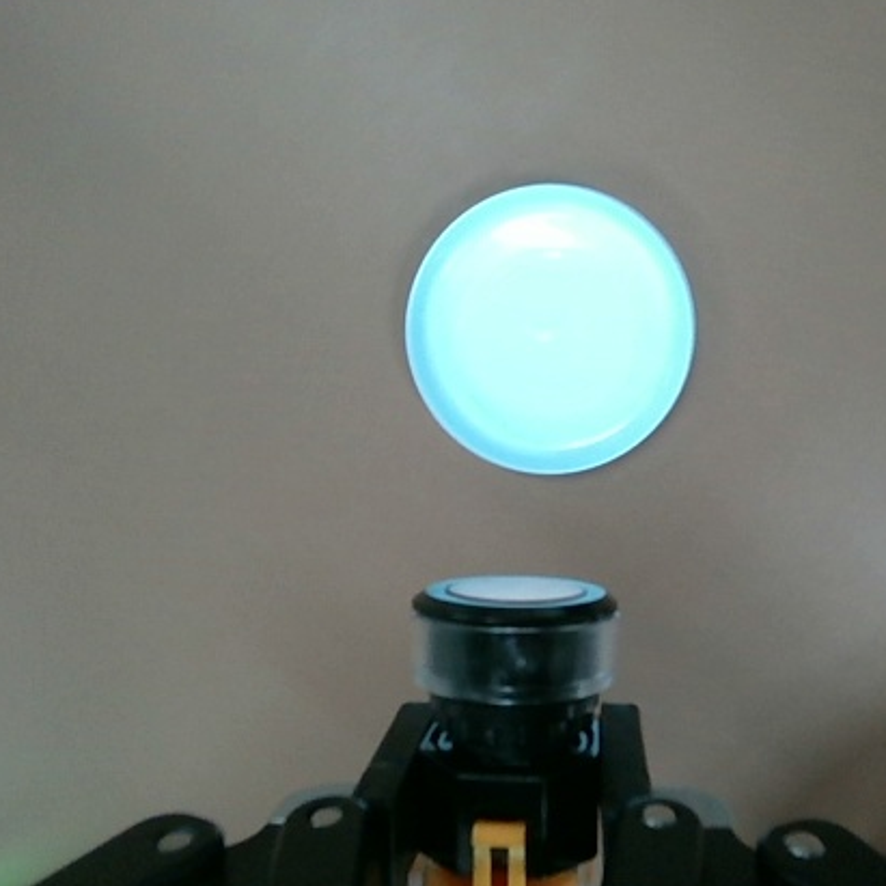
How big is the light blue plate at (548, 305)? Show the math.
Real size ≈ 18.7 cm
Opposite edges: (421, 393), (680, 264)
Apparent size = sqrt((680 - 421)^2 + (393 - 264)^2) = 289 px
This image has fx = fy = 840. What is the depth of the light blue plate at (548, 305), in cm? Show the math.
Distance from the camera = focal length * real size / apparent size = 840 * 18.7 / 289 = 54.4 cm
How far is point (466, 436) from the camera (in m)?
0.557
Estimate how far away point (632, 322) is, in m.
0.552
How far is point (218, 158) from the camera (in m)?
0.540
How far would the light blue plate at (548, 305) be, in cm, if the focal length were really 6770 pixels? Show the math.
Distance from the camera = focal length * real size / apparent size = 6770 * 18.7 / 289 = 438.1 cm
